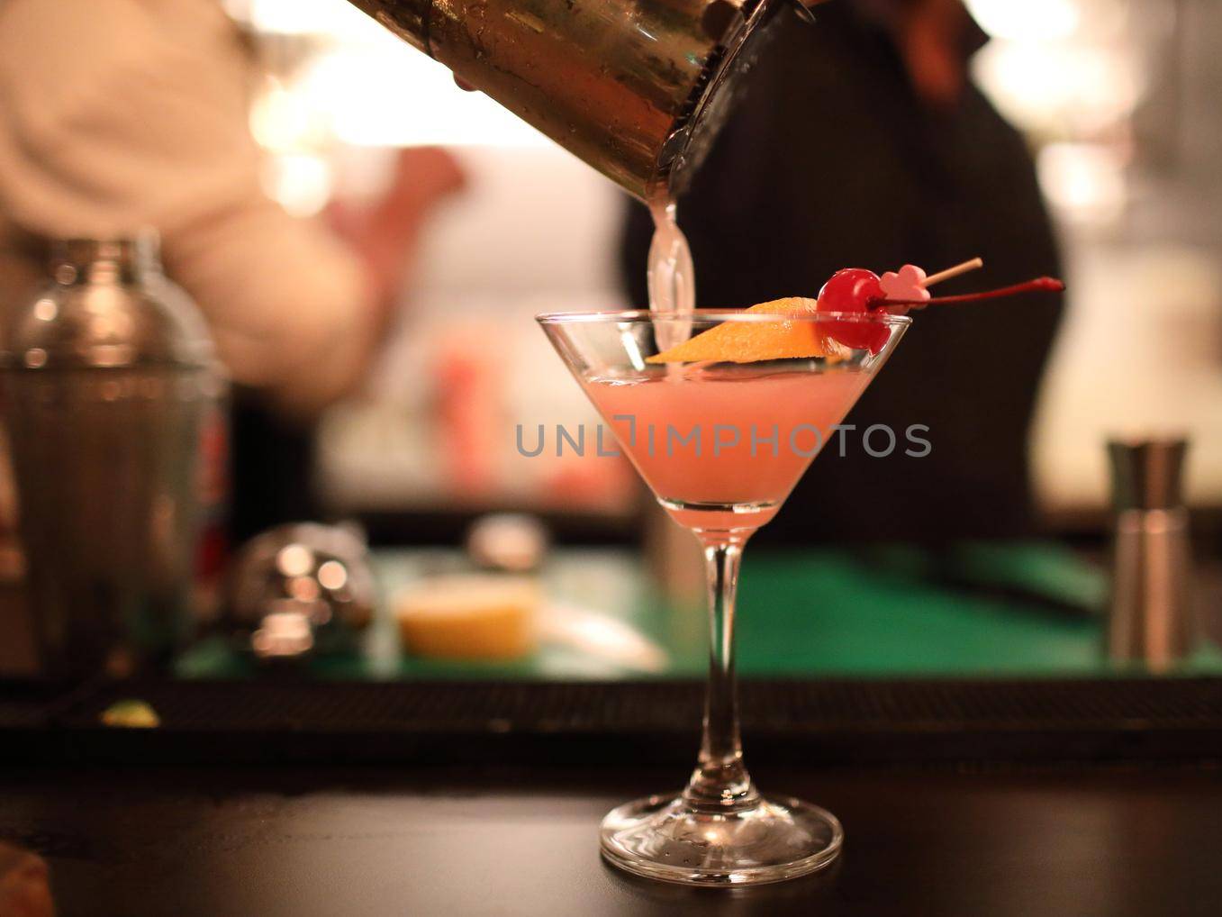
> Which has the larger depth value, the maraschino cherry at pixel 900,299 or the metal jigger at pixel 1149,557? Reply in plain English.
Farther: the metal jigger
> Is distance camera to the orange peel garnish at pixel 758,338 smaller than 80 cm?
yes
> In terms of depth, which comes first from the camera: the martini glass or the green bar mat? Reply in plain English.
Should be the martini glass.
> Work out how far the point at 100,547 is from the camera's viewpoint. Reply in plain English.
Somewhere near 75.0 cm.
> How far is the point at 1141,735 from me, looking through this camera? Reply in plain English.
It's roughly 63.7 cm from the lens.
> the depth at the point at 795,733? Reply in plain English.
The depth is 64.0 cm.
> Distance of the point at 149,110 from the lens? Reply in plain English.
Close to 99.9 cm.
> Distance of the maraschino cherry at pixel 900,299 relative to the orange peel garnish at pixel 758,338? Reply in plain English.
Around 4.8 cm, point to point.
